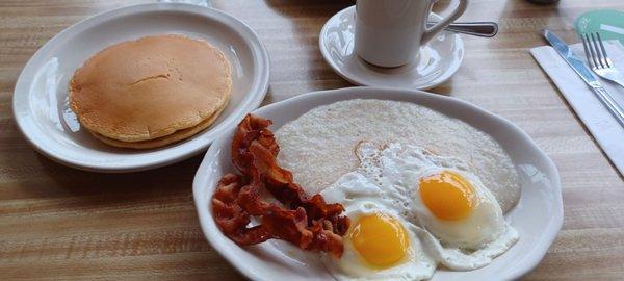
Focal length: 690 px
> Before I go further, how long is the saucer, in m? Reply in plain English.
close to 0.141 metres
> Can u tell how long the golden brown pancake top is
(in m) Reply in plain English.
It's 0.147 metres long.
> Give me the range from the camera to the silver spoon. (in m) Reply in plain English.
Around 0.681 metres.
> Which object lies further away from the lens, the egg white at column 429, row 228 or the saucer? Reply in plain English.
I'd go with the saucer.
> How far are the silver spoon at column 473, row 28 and the saucer at column 403, row 76 from each other, in m? Reply in plain English.
Estimated: 0.086 metres.
